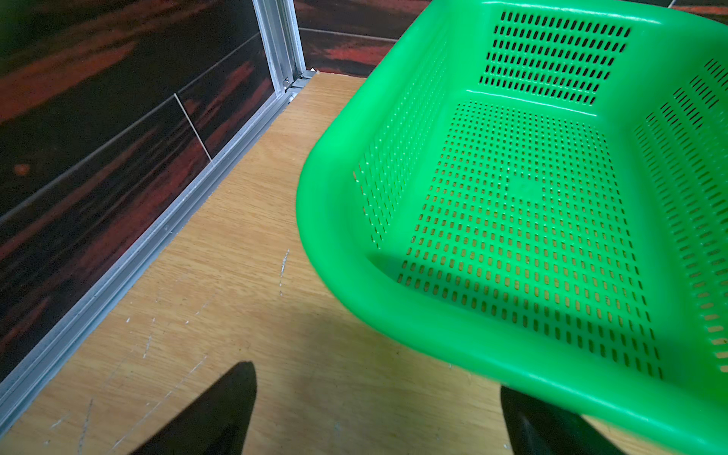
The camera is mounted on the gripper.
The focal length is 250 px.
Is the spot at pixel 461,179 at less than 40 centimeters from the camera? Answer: Yes.
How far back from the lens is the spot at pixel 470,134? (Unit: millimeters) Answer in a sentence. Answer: Relative to the camera, the spot at pixel 470,134 sits at a depth of 286 millimeters.
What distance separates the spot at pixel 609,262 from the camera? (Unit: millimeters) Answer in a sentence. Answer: The camera sees the spot at pixel 609,262 at a depth of 196 millimeters.
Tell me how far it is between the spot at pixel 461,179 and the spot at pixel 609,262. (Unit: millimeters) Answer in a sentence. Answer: Going straight from the spot at pixel 461,179 to the spot at pixel 609,262 covers 128 millimeters.
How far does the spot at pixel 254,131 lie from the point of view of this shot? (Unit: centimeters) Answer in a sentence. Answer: Along the camera's viewing axis, the spot at pixel 254,131 is 35.1 centimeters out.
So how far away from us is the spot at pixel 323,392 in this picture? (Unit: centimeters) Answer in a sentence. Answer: The depth of the spot at pixel 323,392 is 15.1 centimeters.
